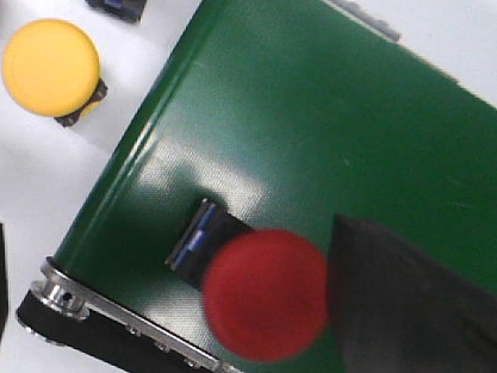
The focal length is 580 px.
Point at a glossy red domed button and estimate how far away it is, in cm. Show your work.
Location: (263, 288)
Endpoints: (262, 230), (265, 361)
Size in the image = √((265 - 262)² + (361 - 230)²) = 131 px
Physical size ≈ 3.8 cm
Depth = focal length · physical size / size in the image = 580 · 3.8 / 131 = 16.8 cm
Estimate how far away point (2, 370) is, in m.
0.298
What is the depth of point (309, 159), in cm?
24.5
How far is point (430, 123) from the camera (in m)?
0.249
